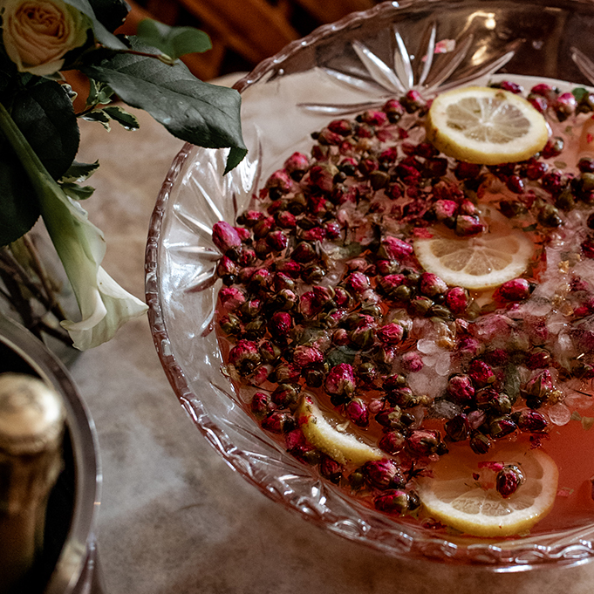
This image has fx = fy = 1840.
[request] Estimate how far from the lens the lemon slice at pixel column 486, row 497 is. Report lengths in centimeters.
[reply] The depth is 78.6 centimeters.
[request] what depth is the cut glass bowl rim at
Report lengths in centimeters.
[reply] About 76.3 centimeters from the camera.
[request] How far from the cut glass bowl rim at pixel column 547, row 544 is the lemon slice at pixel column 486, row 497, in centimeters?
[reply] Roughly 3.8 centimeters in a straight line.
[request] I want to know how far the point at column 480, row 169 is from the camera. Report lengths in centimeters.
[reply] Close to 91.1 centimeters.
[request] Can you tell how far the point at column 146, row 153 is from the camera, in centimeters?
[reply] It's roughly 101.4 centimeters from the lens.
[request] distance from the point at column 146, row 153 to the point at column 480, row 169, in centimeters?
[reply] Roughly 21.2 centimeters in a straight line.
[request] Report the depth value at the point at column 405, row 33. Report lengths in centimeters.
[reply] Estimated at 97.3 centimeters.
